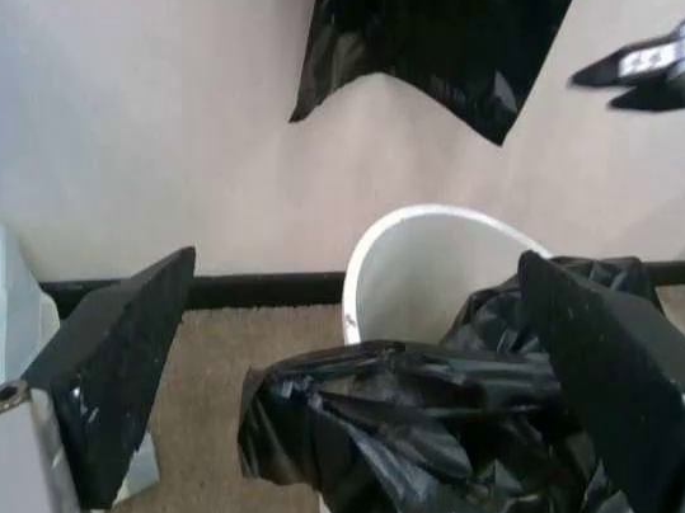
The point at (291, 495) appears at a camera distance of 51.1 cm.
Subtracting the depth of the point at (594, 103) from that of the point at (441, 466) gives -36.8 cm.
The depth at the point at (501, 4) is 41.6 cm.
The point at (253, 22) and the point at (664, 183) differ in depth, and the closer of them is the point at (253, 22).
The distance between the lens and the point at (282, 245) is 61.4 cm.
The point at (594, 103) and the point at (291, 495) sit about 58.8 cm from each other.
